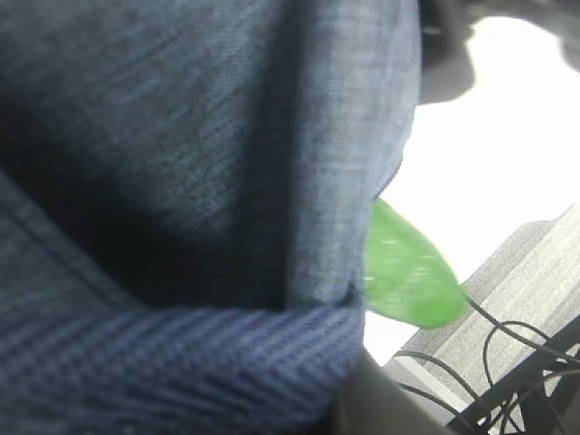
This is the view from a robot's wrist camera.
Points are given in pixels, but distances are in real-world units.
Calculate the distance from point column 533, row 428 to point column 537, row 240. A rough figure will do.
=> 1.1 metres
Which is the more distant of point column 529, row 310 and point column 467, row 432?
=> point column 529, row 310
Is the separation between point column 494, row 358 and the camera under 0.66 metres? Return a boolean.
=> false
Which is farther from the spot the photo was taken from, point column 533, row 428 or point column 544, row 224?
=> point column 544, row 224
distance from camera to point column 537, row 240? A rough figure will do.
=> 1.5 metres
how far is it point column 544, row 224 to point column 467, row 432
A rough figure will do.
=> 1.1 metres
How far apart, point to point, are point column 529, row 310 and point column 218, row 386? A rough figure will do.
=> 1.7 metres
